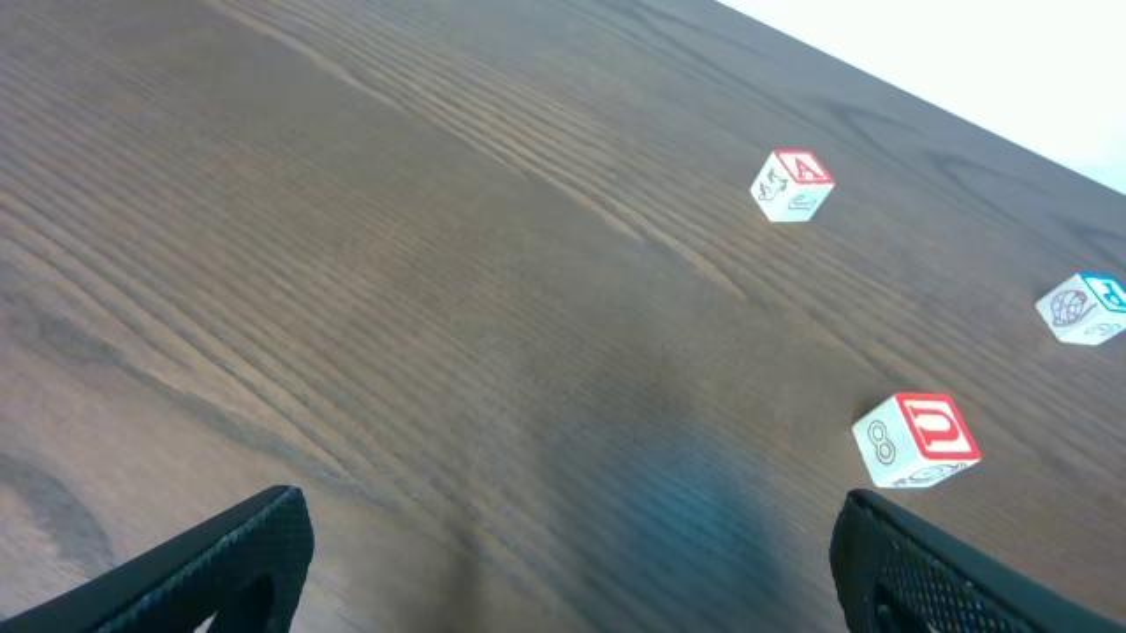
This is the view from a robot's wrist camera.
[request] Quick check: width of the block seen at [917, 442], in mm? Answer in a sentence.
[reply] The block seen at [917, 442] is approximately 42 mm in width.
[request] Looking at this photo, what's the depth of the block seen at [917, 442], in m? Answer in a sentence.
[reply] From the viewpoint of this photo, the block seen at [917, 442] is 0.229 m away.
